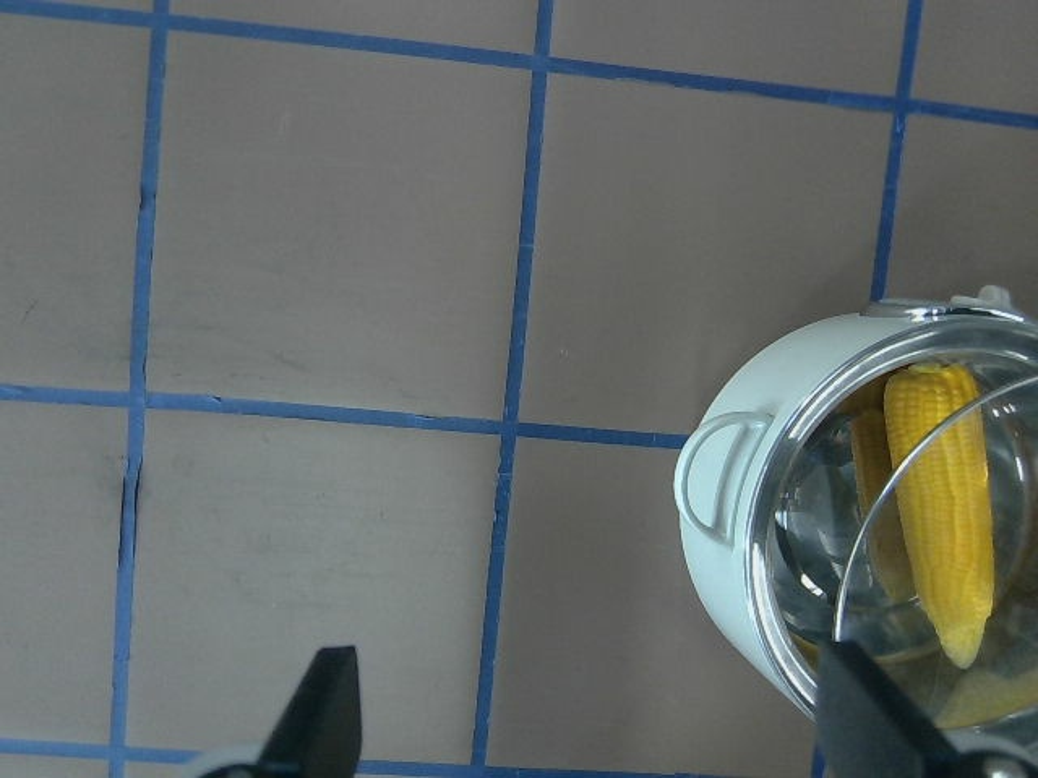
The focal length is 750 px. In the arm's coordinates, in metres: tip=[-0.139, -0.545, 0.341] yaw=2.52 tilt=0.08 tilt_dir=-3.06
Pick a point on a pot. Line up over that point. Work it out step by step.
Pot: at (750, 543)
Where the gripper would land: (512, 449)
Offset right in the image ≈ 0.112 m
Offset up in the image ≈ -0.031 m
Image right, in the arm's axes = (cos(yaw), sin(yaw)) = (cos(2.52), sin(2.52)) = (-0.813, 0.582)
Image up, in the arm's axes = (-sin(yaw), cos(yaw)) = (-0.582, -0.813)
Move = offset right · image right + offset up · image up = 0.112 · (-0.813, 0.582) + (-0.031) · (-0.582, -0.813) = (-0.073, 0.090) m
Goal = tip + move = (-0.139, -0.545) + (-0.073, 0.090) = (-0.212, -0.455) m
Length of the move = √((-0.073)² + 0.090²) = 0.116 m
Lined up to begin with (within 0.02 m)? 0.116 ≥ 0.02, so no
